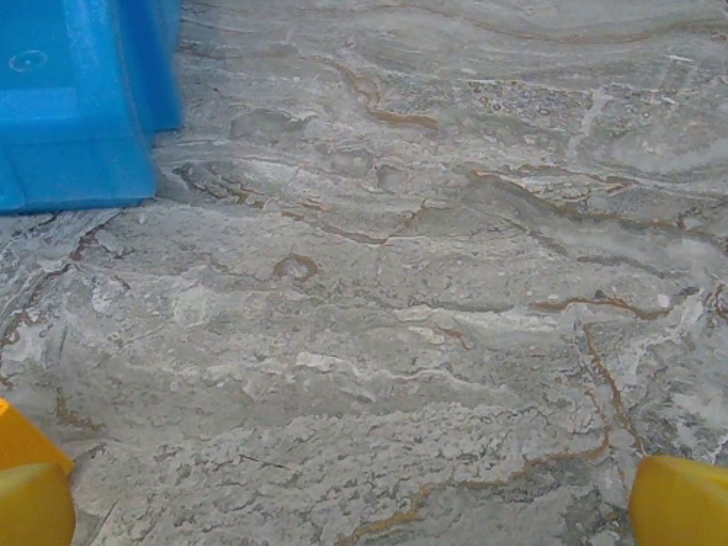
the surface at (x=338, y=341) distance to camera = 17.7 cm
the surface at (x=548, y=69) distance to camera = 27.3 cm
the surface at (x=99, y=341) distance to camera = 17.3 cm
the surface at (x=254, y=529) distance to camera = 14.3 cm
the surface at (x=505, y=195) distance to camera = 21.9 cm
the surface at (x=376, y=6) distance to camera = 30.2 cm
